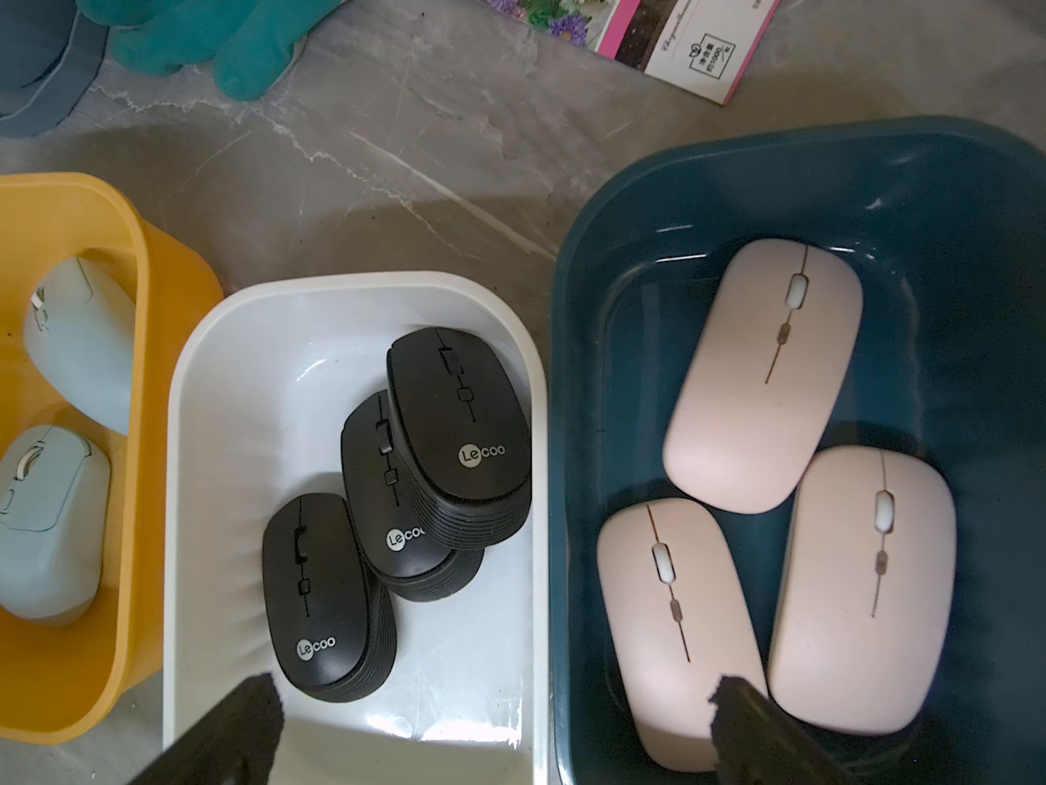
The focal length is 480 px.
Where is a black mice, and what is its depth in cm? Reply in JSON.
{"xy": [329, 609], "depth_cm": 22.8}
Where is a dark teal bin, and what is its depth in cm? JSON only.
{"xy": [955, 218], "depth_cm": 17.3}
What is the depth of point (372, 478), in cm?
22.7
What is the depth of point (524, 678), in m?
0.237
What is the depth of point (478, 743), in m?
0.242
